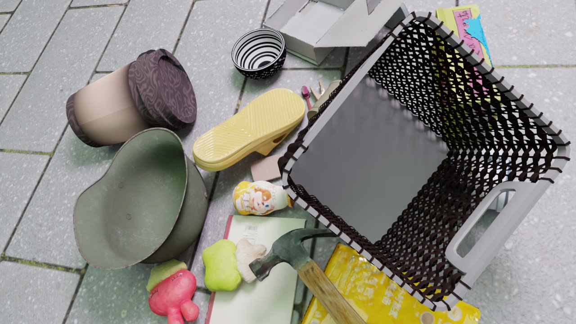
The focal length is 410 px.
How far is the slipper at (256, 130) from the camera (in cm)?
81.0
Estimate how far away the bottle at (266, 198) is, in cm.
74.9
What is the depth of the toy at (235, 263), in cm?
70.2
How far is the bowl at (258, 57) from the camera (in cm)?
91.1
